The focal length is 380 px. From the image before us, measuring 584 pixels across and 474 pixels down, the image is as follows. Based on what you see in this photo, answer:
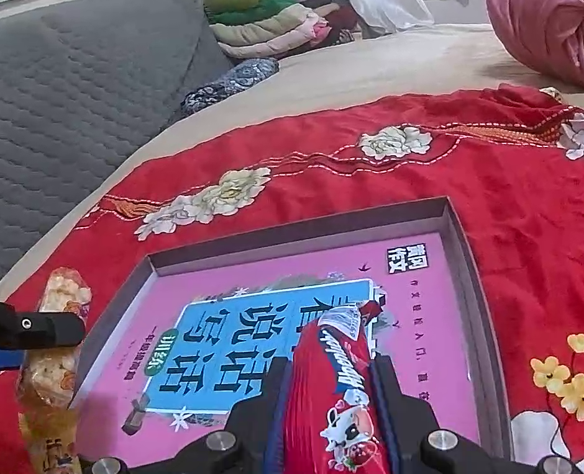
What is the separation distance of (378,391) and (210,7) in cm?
204.3

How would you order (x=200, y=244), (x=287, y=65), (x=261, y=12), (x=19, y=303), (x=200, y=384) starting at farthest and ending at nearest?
(x=261, y=12), (x=287, y=65), (x=19, y=303), (x=200, y=244), (x=200, y=384)

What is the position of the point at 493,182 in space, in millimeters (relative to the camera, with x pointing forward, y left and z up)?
(324, -189, 55)

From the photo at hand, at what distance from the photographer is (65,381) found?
16.2cm

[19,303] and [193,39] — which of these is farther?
[193,39]

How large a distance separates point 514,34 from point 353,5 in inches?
79.04

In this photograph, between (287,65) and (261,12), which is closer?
(287,65)

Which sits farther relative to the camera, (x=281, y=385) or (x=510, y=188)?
(x=510, y=188)

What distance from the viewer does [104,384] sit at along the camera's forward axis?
0.274 metres

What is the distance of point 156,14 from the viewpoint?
130.7cm

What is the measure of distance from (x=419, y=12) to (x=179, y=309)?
8.381 ft

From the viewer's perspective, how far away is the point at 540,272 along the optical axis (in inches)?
8.52

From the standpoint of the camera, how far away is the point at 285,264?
0.335m

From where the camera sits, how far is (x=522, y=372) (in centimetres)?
16.9

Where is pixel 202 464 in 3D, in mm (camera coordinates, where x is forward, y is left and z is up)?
(69, 20, -47)

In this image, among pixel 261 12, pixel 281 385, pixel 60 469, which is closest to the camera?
pixel 281 385

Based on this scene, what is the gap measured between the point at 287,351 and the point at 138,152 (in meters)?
0.890

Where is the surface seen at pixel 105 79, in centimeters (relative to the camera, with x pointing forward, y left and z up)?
(99.6, 57.7, 48.7)

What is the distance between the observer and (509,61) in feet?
2.435

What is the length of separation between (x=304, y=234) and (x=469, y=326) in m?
0.168

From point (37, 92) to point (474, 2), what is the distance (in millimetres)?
2712

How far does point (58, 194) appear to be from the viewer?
0.787 metres

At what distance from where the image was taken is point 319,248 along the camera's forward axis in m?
0.334
